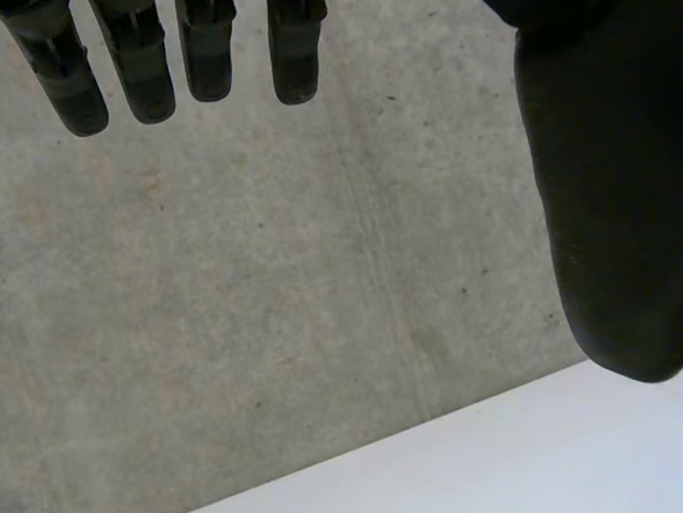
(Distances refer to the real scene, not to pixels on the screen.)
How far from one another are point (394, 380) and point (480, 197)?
0.272 meters

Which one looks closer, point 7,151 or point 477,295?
point 7,151

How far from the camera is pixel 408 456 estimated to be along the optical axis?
64.3 centimetres

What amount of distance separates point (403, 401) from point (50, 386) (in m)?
0.446

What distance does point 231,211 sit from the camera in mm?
660

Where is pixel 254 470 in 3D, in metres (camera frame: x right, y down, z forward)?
(-0.112, 0.275, 0.671)

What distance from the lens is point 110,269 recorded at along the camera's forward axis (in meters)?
0.630

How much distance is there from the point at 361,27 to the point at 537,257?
0.388m

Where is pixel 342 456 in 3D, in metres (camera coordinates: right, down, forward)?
(0.001, 0.260, 0.684)

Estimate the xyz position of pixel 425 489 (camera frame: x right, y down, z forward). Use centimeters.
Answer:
(9.0, 25.0, 56.9)

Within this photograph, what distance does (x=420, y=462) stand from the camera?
2.057 ft

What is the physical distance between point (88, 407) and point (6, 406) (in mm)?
95

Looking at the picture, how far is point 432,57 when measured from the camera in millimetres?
713

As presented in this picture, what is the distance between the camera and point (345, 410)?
69.7 centimetres

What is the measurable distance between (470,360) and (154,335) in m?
0.419

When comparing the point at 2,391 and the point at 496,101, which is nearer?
the point at 2,391

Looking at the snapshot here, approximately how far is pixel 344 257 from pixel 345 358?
13.3 cm

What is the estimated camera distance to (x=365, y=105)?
69.5 cm

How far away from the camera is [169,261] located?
645 mm

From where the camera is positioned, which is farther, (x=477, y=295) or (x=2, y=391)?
(x=477, y=295)

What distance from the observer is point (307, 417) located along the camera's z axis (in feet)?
2.249
